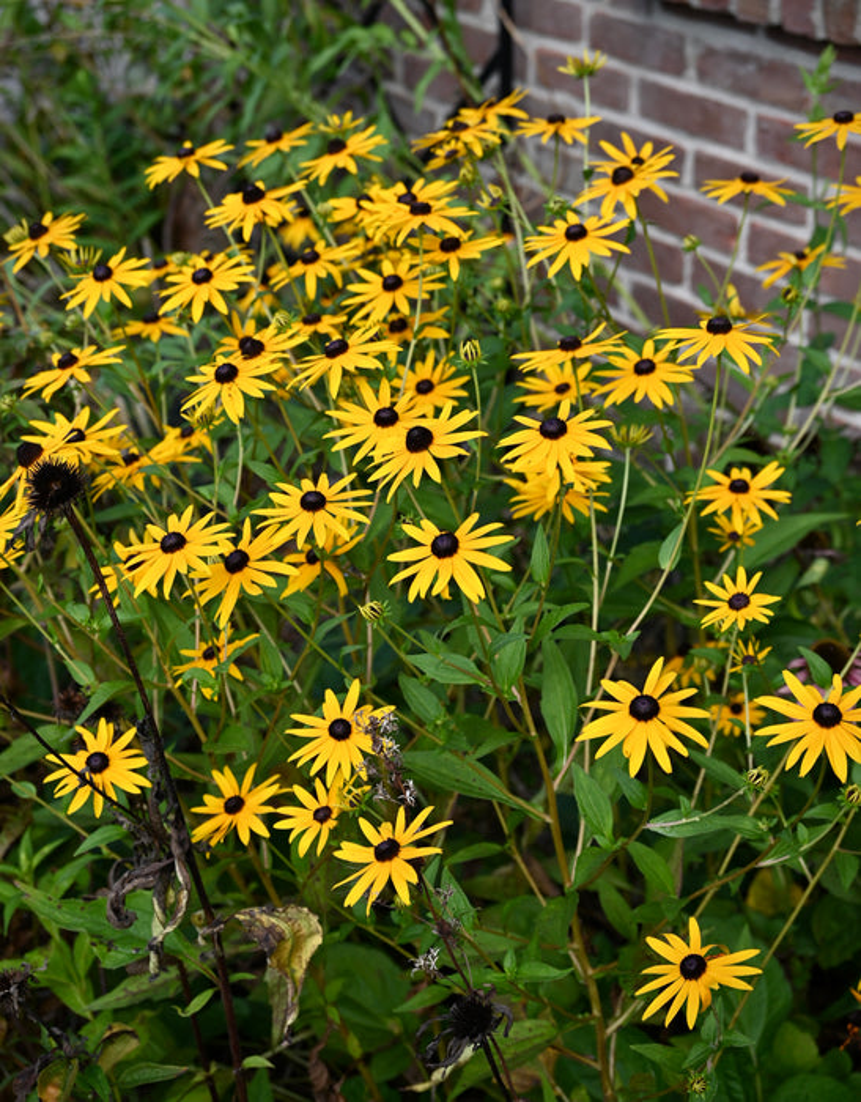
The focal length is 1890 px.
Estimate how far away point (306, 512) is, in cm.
199.8
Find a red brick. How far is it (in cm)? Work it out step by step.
Pixel: (753, 76)
Edges: (698, 59), (806, 93)
Size in pixels = √((806 - 698)² + (93 - 59)²) = 113 px
Actual size ≈ 18.5 cm
Depth = focal length × actual size / size in pixels = 1890 × 18.5 / 113 = 309.4 cm
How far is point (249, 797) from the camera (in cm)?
204.4
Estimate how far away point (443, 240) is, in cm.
230.4
